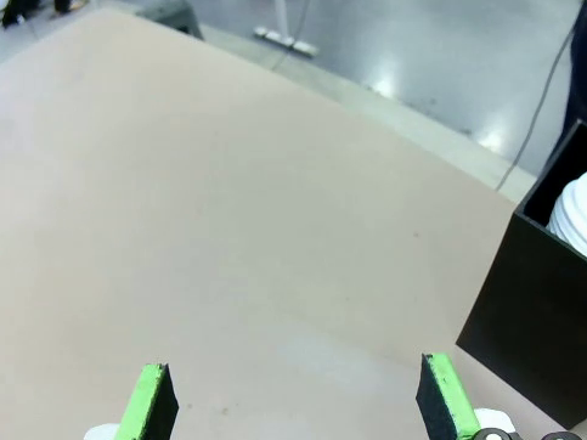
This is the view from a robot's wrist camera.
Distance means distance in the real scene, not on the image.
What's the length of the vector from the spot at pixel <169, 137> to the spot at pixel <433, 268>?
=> Around 32.3 centimeters
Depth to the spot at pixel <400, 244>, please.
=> Around 36.1 centimeters
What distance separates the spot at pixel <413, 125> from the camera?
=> Around 188.2 centimeters
